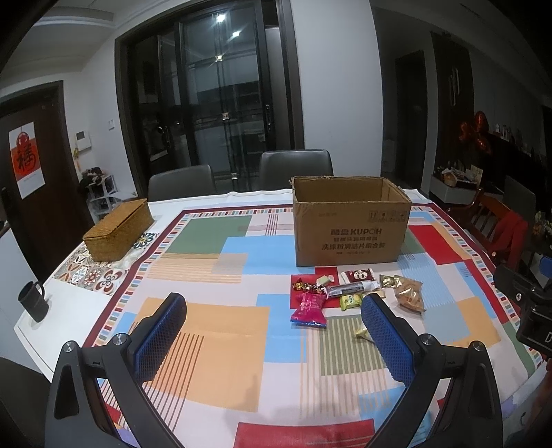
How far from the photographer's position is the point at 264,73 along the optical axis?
3.961 feet

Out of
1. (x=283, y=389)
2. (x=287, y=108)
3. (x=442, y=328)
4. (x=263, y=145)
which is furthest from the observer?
(x=263, y=145)

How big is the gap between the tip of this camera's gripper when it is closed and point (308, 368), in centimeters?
20.6

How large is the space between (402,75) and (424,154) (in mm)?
1407

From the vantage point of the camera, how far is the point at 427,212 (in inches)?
23.57

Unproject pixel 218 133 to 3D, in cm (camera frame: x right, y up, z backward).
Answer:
(-44.0, 80.0, -151.8)

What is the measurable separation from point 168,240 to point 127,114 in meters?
1.663

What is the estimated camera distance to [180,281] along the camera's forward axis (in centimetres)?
43.2

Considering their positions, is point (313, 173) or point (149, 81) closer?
point (313, 173)

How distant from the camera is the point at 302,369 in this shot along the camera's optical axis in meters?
0.255

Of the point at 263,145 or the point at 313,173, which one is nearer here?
the point at 313,173

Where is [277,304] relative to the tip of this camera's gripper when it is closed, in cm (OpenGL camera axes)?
(0.8, -9.1, -23.2)

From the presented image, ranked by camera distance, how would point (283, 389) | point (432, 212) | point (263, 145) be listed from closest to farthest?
point (283, 389)
point (432, 212)
point (263, 145)

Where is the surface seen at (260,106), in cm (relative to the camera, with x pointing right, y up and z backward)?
(-9.6, 95.2, -137.7)

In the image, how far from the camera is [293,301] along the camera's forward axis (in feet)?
1.206

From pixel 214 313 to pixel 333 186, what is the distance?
0.378 m

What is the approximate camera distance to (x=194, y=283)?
42.4 centimetres

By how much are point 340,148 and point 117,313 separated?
1.542m

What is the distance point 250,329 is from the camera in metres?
0.322

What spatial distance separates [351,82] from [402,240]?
4.285 feet

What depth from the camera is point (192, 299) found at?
38.4 cm

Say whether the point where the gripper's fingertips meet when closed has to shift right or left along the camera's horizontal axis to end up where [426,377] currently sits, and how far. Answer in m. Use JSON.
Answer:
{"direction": "right", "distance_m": 0.053}

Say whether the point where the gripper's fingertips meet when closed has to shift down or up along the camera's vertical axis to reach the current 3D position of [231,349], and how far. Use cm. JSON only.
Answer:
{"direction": "down", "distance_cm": 14.5}

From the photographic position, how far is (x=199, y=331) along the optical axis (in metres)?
0.322

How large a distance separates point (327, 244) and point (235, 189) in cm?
149.8

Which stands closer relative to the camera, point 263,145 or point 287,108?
point 287,108

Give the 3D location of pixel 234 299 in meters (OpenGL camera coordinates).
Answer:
(-0.074, -0.123, -0.381)
